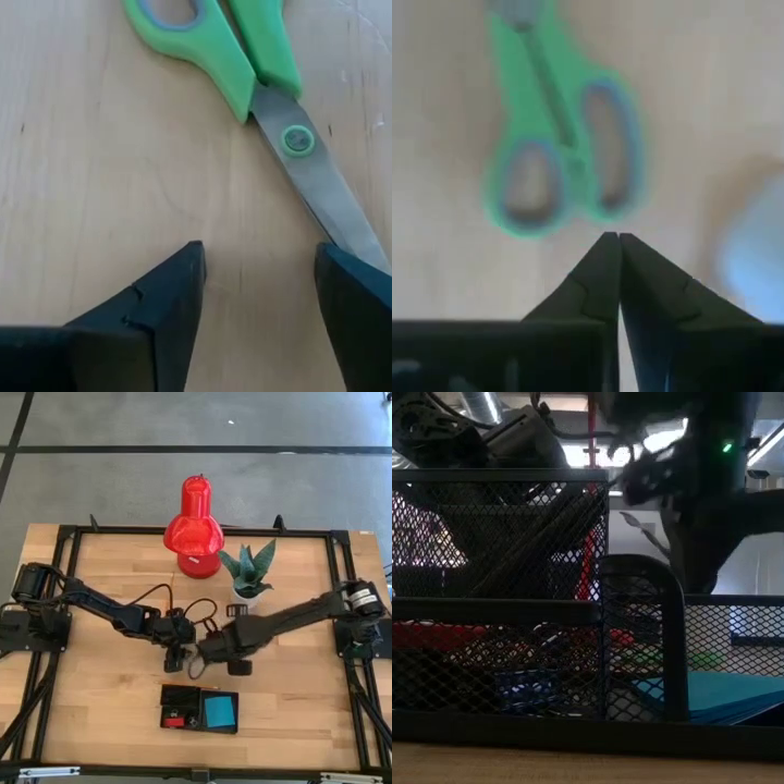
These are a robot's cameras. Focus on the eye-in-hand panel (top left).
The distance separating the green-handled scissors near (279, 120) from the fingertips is 4.6 cm.
